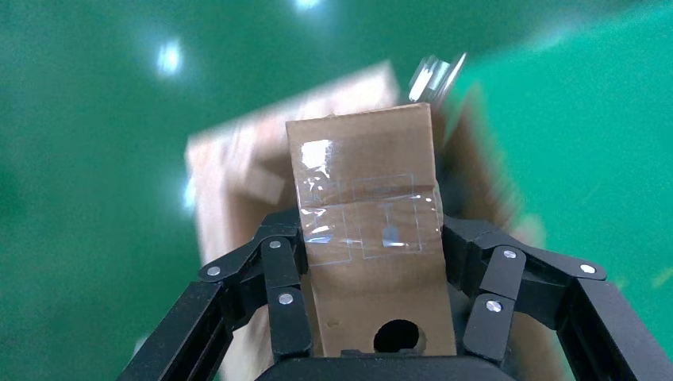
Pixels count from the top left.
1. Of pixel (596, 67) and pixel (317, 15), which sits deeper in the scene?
Pixel (317, 15).
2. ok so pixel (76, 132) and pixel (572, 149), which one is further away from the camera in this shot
Pixel (76, 132).
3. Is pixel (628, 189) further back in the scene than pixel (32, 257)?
No.
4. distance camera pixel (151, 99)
24.7 in.
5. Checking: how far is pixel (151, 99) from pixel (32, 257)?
14.2 in.
